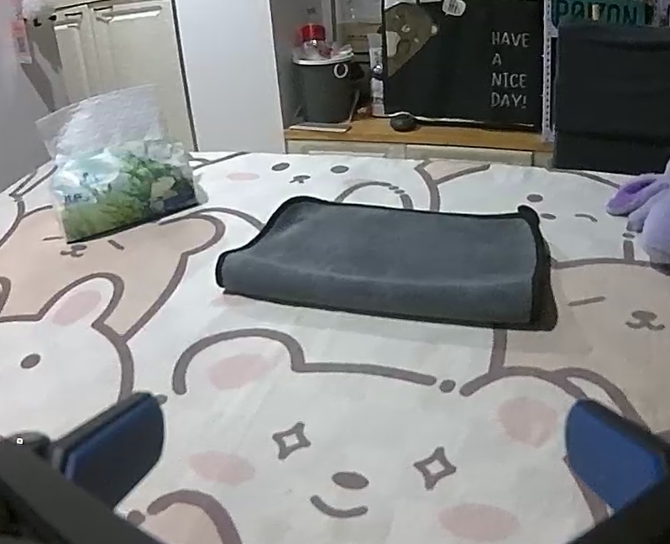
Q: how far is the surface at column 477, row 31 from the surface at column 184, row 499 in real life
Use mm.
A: ~2136 mm.
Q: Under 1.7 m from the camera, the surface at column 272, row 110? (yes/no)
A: No.
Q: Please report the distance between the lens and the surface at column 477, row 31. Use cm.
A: ~215.0 cm.
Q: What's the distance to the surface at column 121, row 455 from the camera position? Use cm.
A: ~11.3 cm.
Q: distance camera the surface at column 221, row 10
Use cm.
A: ~232.1 cm.
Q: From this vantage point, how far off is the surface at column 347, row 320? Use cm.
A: ~55.1 cm.
